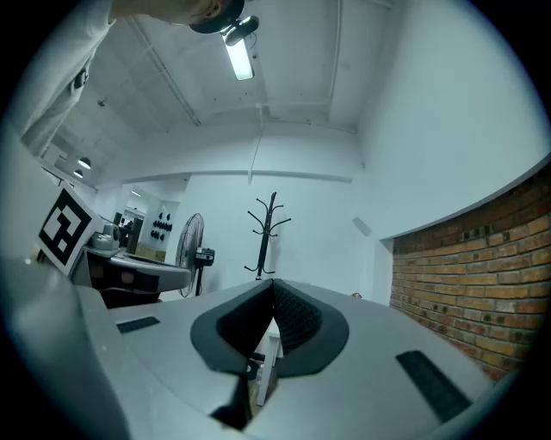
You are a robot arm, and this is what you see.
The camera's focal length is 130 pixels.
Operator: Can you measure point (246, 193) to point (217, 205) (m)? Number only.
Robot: 0.40
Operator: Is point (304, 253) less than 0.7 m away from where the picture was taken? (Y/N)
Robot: N
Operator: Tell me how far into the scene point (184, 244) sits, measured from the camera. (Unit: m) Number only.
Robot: 0.78
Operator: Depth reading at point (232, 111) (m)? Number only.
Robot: 1.90
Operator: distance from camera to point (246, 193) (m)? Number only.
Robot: 1.54
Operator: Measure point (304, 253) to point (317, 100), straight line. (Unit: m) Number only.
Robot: 1.97
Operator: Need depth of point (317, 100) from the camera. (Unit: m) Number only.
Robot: 1.37
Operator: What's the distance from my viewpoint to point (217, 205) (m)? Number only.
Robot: 1.55
